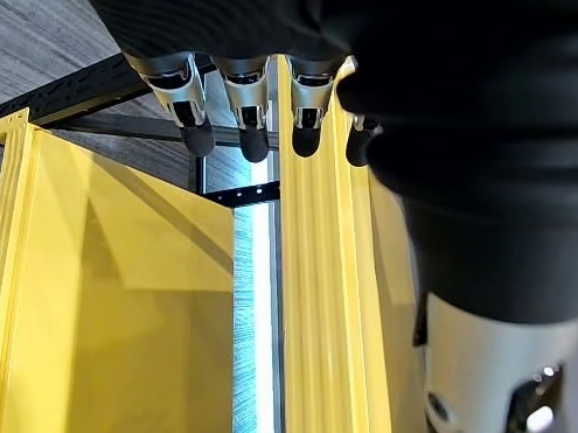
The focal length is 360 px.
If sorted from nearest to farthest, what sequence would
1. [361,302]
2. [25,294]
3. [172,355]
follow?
[361,302] → [25,294] → [172,355]

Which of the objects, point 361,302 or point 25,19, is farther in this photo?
point 25,19

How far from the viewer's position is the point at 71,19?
0.719 m

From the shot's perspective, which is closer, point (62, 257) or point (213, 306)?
point (62, 257)

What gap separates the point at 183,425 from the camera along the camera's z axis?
0.559 meters

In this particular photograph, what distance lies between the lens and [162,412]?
1.702ft

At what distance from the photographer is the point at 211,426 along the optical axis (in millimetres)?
626

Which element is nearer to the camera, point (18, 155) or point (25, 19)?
point (18, 155)

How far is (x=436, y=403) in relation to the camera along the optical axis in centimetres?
7.9

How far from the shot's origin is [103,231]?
1.561 feet

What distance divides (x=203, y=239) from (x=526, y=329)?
67.0cm

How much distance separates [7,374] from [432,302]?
425 millimetres

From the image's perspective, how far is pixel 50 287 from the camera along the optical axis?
0.394m

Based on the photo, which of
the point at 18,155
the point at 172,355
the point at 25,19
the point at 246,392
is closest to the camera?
the point at 18,155

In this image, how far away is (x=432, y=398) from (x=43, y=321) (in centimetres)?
42.7

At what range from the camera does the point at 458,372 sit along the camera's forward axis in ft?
0.234

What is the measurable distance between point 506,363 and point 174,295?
58.0cm

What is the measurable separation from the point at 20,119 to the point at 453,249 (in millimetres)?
501

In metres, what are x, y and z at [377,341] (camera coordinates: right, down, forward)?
(0.062, 0.088, 0.257)

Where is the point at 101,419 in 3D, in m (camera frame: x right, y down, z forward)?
(-0.227, 0.246, 0.423)

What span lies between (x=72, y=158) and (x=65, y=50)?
0.373 metres

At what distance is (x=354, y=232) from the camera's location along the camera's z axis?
0.804 ft

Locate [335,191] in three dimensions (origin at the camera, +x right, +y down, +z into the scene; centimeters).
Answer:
(3.0, -1.5, 23.6)
